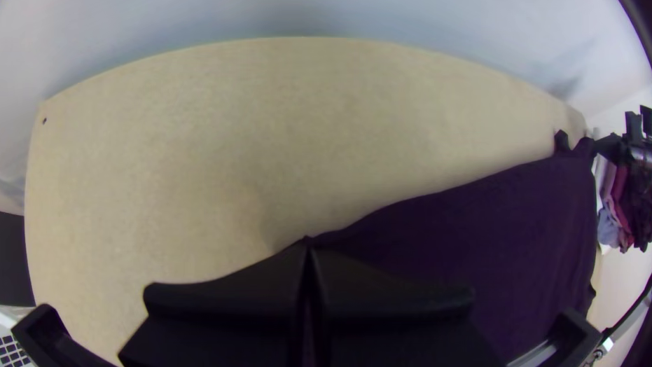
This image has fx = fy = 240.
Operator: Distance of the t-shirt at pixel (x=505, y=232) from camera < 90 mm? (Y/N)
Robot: N
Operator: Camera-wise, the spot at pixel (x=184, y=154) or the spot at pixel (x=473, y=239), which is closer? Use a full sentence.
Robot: Of the two, the spot at pixel (x=184, y=154) and the spot at pixel (x=473, y=239), the one nearest the camera is the spot at pixel (x=184, y=154).
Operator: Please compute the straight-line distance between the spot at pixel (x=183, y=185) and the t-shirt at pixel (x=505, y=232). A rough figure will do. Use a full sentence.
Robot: The distance separating the spot at pixel (x=183, y=185) and the t-shirt at pixel (x=505, y=232) is roughly 271 mm.
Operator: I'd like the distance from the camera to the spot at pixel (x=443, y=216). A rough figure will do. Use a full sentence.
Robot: The distance from the camera to the spot at pixel (x=443, y=216) is 167 mm.
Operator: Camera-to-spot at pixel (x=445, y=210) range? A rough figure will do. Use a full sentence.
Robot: The depth at the spot at pixel (x=445, y=210) is 168 mm.
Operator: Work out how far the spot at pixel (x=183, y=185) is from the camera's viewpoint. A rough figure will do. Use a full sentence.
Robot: The spot at pixel (x=183, y=185) lies at roughly 129 mm from the camera.
